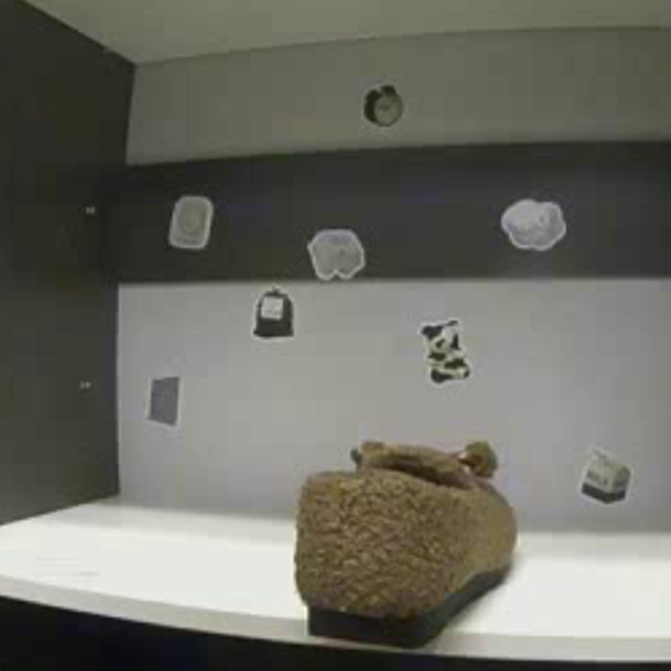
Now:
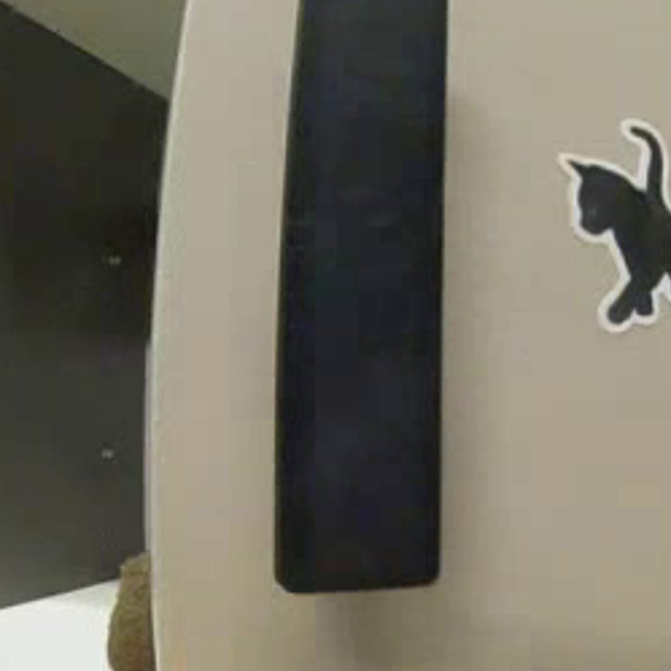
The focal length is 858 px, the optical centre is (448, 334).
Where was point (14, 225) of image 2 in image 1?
[5, 183]
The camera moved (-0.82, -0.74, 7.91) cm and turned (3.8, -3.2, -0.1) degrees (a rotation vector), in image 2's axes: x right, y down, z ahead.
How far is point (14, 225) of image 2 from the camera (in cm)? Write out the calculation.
Match in image 1: (5, 183)
Lens distortion: too large to triangulate
Estimated depth ≈ 52.5 cm
